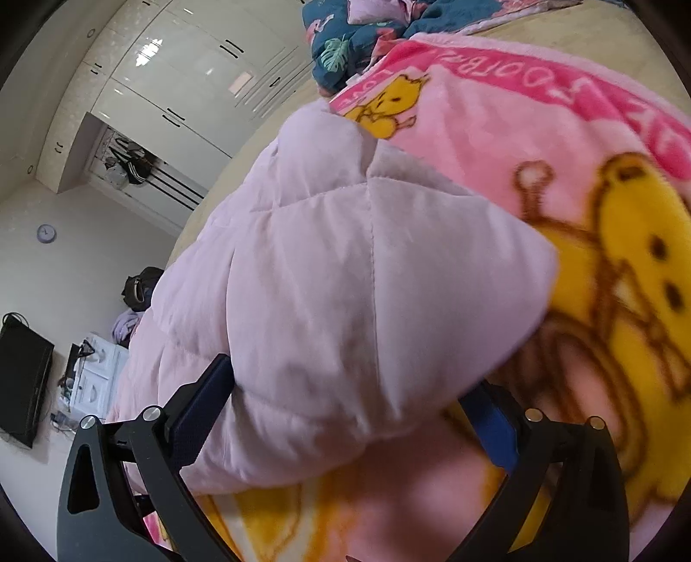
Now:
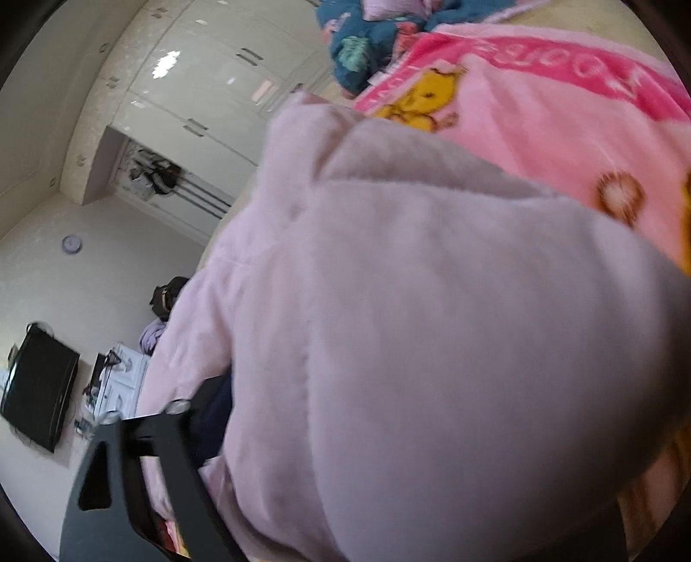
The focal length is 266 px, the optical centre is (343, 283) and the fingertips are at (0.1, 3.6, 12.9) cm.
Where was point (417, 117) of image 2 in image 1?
[383, 118]
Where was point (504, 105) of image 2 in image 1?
[455, 110]
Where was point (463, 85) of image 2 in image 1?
[425, 92]
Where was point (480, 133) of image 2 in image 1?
[431, 134]
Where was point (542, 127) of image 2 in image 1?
[482, 129]
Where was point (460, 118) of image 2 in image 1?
[417, 120]
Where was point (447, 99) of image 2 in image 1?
[411, 103]
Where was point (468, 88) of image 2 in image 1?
[428, 95]
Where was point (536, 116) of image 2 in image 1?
[480, 120]
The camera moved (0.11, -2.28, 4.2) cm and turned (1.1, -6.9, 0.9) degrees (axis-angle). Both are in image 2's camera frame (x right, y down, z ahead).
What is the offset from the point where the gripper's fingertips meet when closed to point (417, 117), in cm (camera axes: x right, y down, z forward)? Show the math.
Match in image 1: (383, 118)
Lens distortion: too large to triangulate
Depth ≈ 24.1 cm
Right of the camera ≈ 8.0 cm
Down from the camera ≈ -18.2 cm
Offset = (right, down, depth) - fingertips = (8.0, -18.2, 24.1) - (0.1, 3.6, 12.9) = (7.9, -21.8, 11.2) cm
Would closing now pinch that exact spot? no
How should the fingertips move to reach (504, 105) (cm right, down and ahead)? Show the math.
Match in image 1: (455, 110)
Lens distortion: too large to triangulate
Depth ≈ 14.3 cm
Right of the camera ≈ 12.5 cm
Down from the camera ≈ -13.9 cm
Offset = (right, down, depth) - fingertips = (12.5, -13.9, 14.3) - (0.1, 3.6, 12.9) = (12.4, -17.5, 1.4) cm
Would closing now pinch that exact spot? no
